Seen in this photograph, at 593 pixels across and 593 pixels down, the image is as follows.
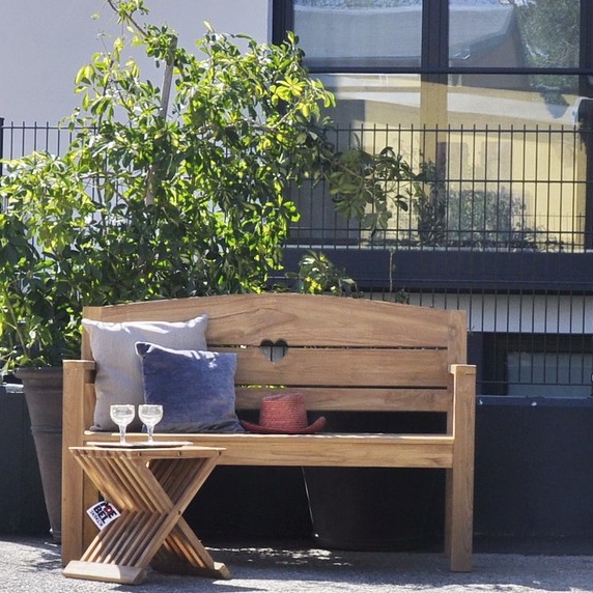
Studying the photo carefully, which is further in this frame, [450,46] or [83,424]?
[450,46]

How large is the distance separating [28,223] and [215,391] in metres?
1.31

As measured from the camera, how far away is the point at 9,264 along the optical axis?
10528 millimetres

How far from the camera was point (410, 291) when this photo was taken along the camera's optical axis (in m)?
13.2

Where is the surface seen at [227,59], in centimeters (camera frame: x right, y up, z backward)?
(-32, 111, -1123)

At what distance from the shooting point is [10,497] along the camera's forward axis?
37.5 feet

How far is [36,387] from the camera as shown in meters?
10.7

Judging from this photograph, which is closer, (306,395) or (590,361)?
(306,395)

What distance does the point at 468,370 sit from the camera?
9.53 meters

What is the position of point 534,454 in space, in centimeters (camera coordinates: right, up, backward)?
(114, -76, -1149)

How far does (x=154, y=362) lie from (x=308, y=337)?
93cm

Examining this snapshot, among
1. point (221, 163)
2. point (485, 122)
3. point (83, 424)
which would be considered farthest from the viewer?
point (485, 122)

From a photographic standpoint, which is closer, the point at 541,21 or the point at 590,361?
the point at 590,361

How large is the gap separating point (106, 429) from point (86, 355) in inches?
16.0

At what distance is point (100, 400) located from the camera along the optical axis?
991 centimetres

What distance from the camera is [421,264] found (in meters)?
12.6

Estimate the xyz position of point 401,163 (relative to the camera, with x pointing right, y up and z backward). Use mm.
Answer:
(523, 662, -11909)

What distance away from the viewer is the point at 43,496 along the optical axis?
1140 centimetres

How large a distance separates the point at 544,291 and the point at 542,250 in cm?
107

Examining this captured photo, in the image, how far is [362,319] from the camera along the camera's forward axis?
34.6ft

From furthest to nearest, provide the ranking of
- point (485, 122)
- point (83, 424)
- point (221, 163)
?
point (485, 122), point (221, 163), point (83, 424)

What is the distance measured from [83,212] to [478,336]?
13.0ft

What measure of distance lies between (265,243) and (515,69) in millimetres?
4626
